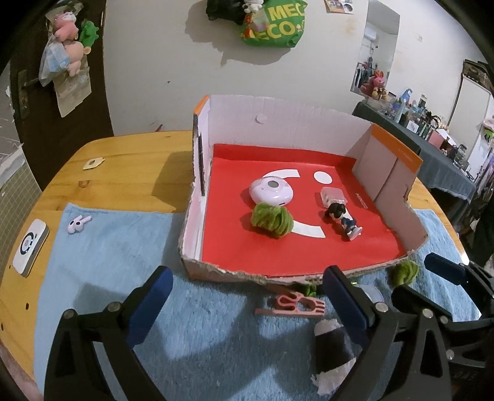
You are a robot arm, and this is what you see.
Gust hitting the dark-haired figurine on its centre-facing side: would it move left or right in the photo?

right

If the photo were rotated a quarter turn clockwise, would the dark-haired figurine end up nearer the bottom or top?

bottom

